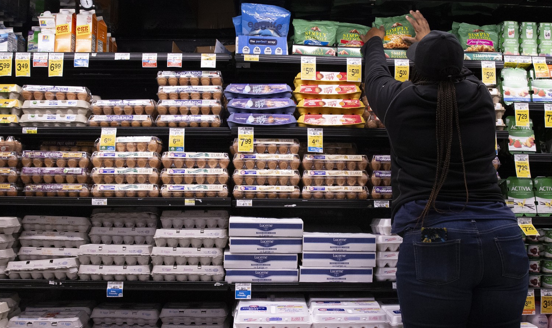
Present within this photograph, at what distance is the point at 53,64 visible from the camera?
268 centimetres

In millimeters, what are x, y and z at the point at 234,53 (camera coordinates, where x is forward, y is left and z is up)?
(2894, 319, 841)

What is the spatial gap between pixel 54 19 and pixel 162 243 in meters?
1.85

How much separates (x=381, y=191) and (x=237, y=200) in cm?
99

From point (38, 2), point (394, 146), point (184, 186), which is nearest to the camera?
point (394, 146)

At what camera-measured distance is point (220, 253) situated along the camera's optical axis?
262 centimetres

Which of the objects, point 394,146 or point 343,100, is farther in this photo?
point 343,100

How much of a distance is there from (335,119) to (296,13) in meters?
1.11

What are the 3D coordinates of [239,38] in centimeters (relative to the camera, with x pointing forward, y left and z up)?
(265, 26, 87)

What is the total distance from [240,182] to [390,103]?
1.21 meters

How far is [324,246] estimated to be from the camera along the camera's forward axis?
8.51 ft

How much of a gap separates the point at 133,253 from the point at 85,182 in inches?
24.0

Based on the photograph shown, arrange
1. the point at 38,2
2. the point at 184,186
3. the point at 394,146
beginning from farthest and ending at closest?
the point at 38,2
the point at 184,186
the point at 394,146

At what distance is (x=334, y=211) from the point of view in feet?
10.4

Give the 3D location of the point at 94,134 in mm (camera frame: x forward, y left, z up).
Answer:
(2687, 1280, 211)

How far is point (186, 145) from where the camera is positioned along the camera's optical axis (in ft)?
10.4

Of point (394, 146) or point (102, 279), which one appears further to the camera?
point (102, 279)

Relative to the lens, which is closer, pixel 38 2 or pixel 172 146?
pixel 172 146

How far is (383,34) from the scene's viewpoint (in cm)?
261

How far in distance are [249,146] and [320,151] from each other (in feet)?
1.60

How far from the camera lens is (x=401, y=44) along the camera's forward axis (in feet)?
9.23

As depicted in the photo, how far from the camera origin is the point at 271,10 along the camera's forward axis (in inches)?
109

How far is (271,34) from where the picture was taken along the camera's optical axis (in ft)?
9.06
